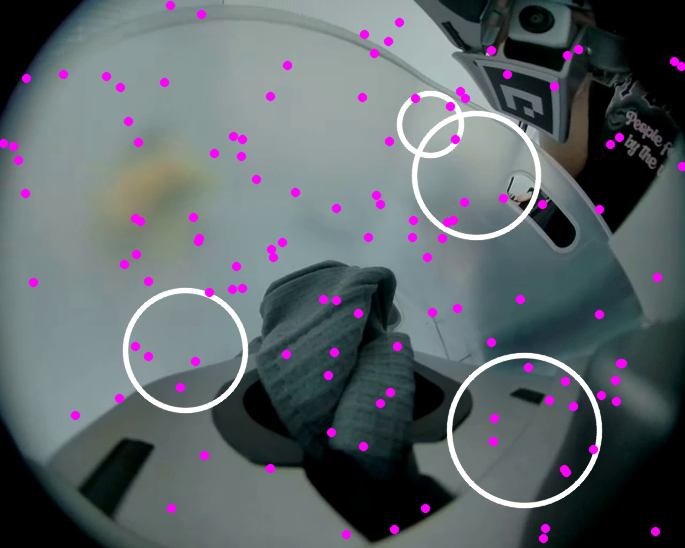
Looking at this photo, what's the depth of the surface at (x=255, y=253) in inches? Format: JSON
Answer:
{"result_in": 19.9}
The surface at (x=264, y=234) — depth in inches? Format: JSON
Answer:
{"result_in": 19.9}
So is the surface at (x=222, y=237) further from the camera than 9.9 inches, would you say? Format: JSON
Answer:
{"result": true}
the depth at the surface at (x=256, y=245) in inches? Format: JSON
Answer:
{"result_in": 19.9}
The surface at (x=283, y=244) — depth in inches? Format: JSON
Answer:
{"result_in": 20.0}
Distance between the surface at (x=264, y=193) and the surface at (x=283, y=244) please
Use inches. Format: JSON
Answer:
{"result_in": 7.7}
